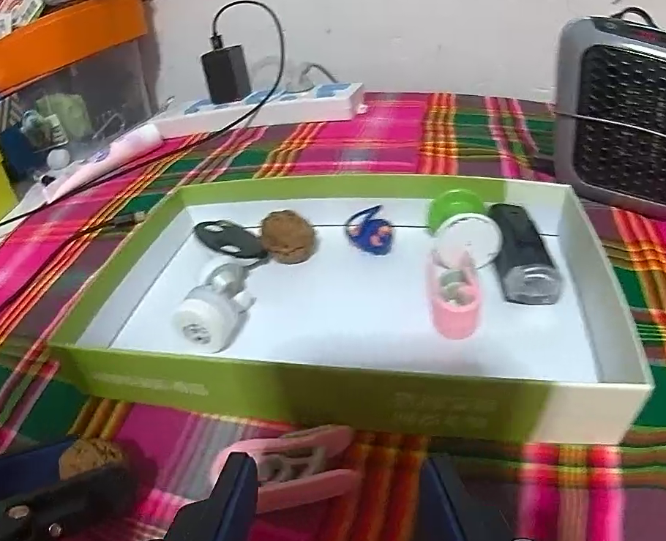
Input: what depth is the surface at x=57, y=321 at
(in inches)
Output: 9.7
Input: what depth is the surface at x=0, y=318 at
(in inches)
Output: 10.4
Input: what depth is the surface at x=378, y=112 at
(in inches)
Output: 18.6
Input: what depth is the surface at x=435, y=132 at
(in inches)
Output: 16.0
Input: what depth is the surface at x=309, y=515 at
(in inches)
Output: 5.3
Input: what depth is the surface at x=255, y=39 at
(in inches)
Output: 23.1
